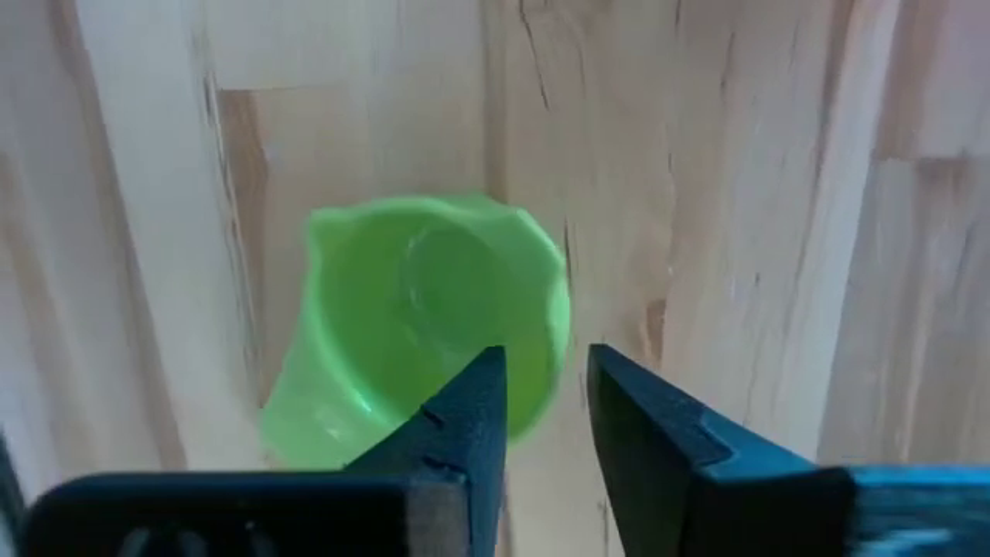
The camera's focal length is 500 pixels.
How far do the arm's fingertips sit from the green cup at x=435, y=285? Roughly 0.052 m.
